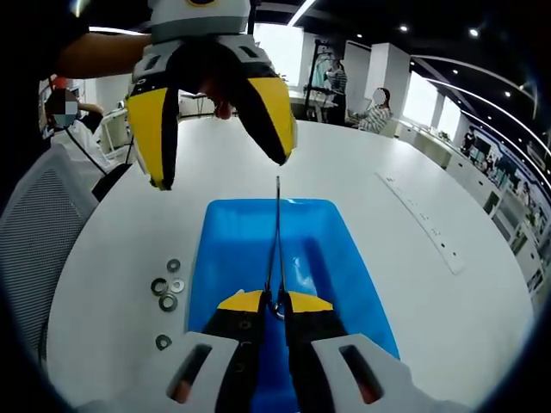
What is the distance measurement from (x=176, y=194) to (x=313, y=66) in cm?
185.5

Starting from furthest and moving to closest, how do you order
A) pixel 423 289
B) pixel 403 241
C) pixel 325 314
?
pixel 403 241 > pixel 423 289 > pixel 325 314

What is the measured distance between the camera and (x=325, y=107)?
2021 millimetres

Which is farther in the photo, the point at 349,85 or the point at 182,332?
the point at 349,85

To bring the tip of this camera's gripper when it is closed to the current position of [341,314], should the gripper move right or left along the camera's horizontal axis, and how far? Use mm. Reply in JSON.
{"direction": "right", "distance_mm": 52}

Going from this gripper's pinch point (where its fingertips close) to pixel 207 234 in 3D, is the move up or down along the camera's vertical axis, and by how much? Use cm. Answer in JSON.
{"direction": "up", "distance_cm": 4.2}

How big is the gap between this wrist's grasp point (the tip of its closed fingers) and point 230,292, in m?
0.051

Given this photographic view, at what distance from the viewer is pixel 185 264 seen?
16.4 centimetres

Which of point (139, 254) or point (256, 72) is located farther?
point (139, 254)

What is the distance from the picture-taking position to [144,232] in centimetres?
18.5

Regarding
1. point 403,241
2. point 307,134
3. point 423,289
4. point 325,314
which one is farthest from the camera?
point 307,134

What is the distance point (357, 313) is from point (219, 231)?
145 mm

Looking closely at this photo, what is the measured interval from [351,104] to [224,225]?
12.367 feet

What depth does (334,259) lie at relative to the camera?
6.30 inches

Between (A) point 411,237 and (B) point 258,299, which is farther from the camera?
(A) point 411,237

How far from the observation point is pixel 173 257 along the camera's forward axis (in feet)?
0.550

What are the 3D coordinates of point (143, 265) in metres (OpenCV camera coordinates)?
(-0.144, 0.060, 0.152)

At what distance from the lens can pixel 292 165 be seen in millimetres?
352

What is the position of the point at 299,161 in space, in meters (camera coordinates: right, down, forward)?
(0.047, -0.103, 0.372)

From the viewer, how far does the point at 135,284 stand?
133mm

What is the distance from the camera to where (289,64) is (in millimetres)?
3002

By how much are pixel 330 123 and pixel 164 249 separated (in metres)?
2.466

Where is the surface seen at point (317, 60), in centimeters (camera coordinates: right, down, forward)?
(42.2, -155.1, 138.0)

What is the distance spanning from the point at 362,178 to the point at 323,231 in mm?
227

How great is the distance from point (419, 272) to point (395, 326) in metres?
0.093

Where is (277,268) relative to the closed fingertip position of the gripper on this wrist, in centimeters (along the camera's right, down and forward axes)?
(-0.3, -0.5, 4.7)

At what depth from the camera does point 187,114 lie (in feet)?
11.723
